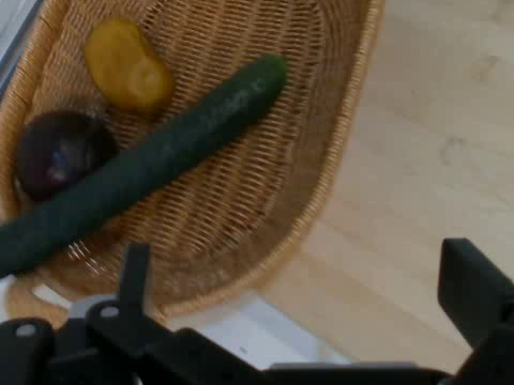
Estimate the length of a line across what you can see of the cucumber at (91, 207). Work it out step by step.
Real size: about 3.3 cm
Edges: (76, 184), (102, 223)
Apparent size = sqrt((102 - 76)^2 + (223 - 184)^2) = 47 px
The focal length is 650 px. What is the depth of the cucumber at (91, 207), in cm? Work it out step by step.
Distance from the camera = focal length * real size / apparent size = 650 * 3.3 / 47 = 45.6 cm
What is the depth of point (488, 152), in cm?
44.1
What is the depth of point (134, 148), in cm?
45.9
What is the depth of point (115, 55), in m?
0.52
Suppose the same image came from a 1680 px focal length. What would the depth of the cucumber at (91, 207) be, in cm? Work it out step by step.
Distance from the camera = focal length * real size / apparent size = 1680 * 3.3 / 47 = 118.0 cm
